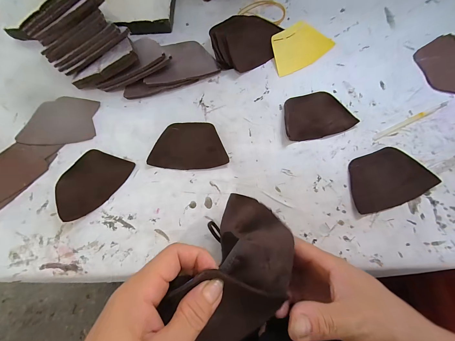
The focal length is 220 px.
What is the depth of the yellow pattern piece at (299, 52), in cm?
36.9
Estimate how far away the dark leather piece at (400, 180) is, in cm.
28.8
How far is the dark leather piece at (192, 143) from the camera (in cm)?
31.8
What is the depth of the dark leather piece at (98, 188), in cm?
30.0
